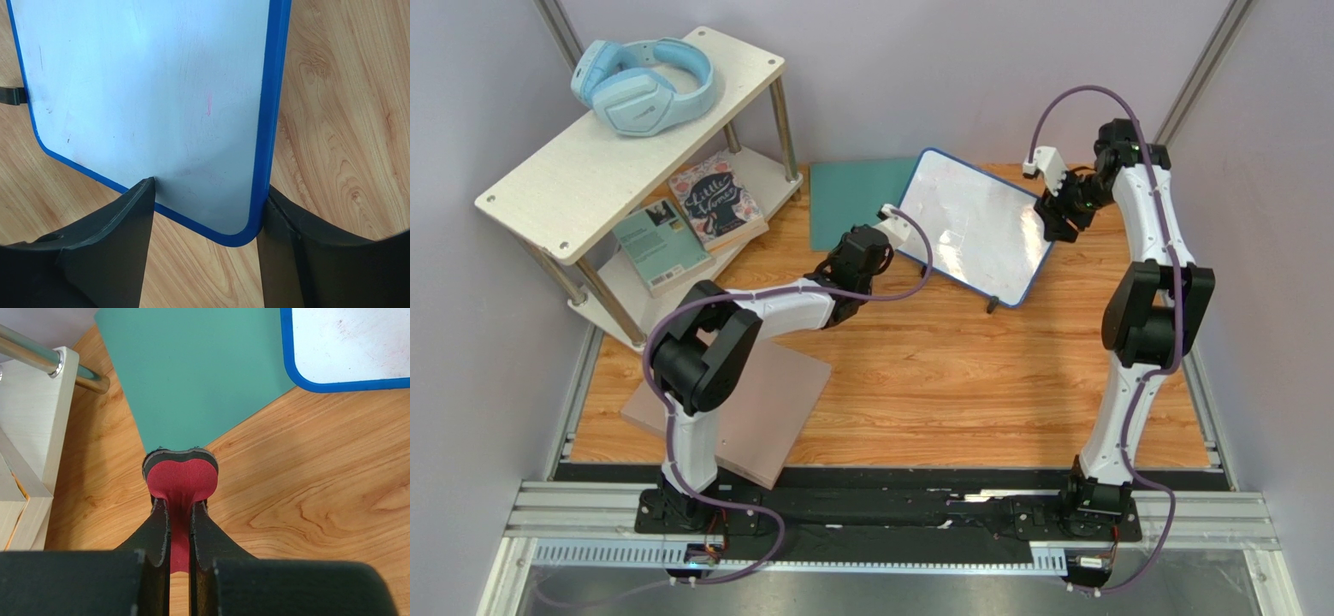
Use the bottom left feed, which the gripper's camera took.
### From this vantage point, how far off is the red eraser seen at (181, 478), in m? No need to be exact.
0.13

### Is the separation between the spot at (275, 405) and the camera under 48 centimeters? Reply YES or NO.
YES

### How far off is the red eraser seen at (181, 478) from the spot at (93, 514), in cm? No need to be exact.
24

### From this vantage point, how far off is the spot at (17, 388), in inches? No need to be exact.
13

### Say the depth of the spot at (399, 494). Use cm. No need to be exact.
18

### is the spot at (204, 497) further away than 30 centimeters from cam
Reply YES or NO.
NO

